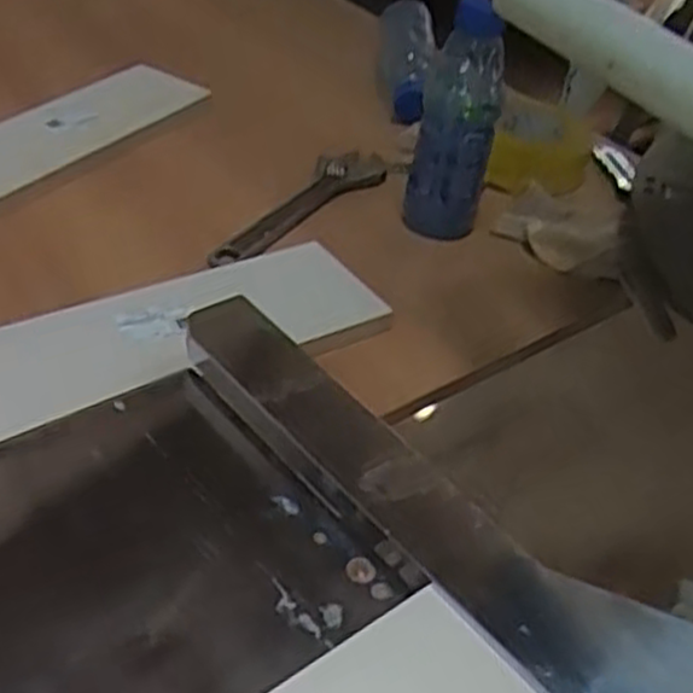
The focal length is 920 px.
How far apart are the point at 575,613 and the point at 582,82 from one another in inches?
85.74

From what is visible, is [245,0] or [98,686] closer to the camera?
[98,686]

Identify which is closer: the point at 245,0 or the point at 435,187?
the point at 435,187

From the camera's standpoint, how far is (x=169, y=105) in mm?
943

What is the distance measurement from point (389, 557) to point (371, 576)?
1.5 centimetres

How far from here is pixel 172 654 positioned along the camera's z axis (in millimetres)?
392

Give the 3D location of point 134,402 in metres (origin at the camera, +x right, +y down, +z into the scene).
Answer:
(-0.119, 0.032, 0.514)

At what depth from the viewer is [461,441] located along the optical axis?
1.92 m

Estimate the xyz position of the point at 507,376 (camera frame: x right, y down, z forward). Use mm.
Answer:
(327, 60, 1865)

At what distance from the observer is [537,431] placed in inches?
73.97

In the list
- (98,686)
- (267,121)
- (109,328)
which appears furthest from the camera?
(267,121)

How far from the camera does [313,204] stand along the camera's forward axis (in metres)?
0.83

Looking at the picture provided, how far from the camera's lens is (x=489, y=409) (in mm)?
1894

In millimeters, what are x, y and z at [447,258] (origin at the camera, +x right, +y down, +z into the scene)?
(89, -77, 810)

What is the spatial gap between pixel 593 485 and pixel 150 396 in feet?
4.89

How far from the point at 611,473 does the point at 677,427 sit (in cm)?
16.2

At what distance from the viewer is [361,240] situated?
2.656ft

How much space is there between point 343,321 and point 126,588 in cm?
30.6

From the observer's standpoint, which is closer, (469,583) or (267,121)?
(469,583)

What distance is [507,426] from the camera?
189.6 centimetres

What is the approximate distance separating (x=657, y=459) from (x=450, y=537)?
148.0 cm

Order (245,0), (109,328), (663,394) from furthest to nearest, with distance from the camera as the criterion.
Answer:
(663,394) > (245,0) > (109,328)

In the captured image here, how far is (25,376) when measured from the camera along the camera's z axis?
0.64m
